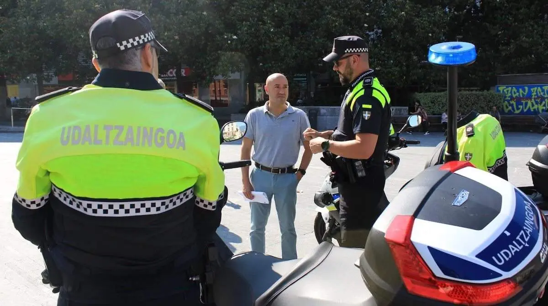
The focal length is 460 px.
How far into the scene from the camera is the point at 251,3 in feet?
66.0

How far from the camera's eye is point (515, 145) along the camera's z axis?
1359cm

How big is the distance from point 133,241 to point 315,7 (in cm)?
1982

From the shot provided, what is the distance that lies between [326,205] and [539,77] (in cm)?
1894

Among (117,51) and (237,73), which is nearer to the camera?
(117,51)

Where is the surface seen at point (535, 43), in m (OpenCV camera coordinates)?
(10.80, -4.53, 19.14)

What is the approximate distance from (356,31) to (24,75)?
55.0 feet

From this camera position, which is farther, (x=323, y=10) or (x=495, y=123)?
(x=323, y=10)

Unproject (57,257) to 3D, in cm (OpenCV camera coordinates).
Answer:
(-76, 37, 162)

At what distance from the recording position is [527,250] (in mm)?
1281

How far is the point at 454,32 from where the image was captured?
21.8 meters

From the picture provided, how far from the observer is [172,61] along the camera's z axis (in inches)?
878

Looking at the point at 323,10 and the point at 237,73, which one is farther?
the point at 237,73

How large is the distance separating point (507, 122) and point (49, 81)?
2361cm

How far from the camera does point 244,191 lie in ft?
12.7

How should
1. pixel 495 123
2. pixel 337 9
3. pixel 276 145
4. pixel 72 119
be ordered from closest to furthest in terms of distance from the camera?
pixel 72 119
pixel 495 123
pixel 276 145
pixel 337 9

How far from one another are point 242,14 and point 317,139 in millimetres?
18217

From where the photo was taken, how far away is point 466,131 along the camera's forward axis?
10.5 feet

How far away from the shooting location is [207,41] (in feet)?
69.7

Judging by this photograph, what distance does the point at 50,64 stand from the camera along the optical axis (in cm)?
2405

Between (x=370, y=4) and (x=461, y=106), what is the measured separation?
5814 mm

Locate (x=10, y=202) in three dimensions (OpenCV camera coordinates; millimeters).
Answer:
(-3843, 715, 6766)

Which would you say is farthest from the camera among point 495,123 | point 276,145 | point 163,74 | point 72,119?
point 163,74
